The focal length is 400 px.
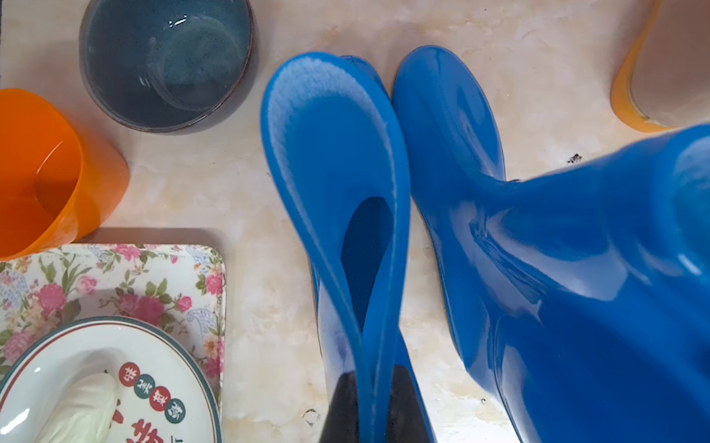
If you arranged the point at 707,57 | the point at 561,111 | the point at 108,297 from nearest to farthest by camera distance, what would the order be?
1. the point at 707,57
2. the point at 561,111
3. the point at 108,297

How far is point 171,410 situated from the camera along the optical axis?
35.9 centimetres

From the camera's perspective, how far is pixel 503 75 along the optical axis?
0.348m

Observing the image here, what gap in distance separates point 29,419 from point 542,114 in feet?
1.623

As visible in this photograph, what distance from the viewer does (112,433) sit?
0.362 metres

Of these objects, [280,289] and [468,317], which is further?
[280,289]

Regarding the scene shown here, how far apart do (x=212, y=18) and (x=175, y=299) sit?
0.776ft

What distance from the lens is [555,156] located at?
0.345 metres

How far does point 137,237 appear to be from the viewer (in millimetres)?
372

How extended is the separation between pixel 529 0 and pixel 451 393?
1.086 ft

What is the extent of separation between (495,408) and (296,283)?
0.191 meters

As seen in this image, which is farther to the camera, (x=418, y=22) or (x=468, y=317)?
(x=418, y=22)

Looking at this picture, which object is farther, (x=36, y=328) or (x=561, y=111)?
(x=36, y=328)

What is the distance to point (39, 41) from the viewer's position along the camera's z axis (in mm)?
380

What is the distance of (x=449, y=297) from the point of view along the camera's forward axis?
327mm

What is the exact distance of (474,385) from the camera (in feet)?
1.143

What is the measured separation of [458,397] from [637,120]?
265 mm

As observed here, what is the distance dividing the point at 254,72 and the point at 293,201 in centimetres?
29.3

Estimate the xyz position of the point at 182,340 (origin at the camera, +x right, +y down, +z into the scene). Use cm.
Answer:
(-14.8, 9.3, 36.5)

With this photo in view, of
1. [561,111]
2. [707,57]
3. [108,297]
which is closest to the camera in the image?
[707,57]

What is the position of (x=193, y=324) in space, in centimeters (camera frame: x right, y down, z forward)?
(-13.9, 8.1, 36.5)

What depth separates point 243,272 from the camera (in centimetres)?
36.5

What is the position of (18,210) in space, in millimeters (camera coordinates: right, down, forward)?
(-292, -11, 358)
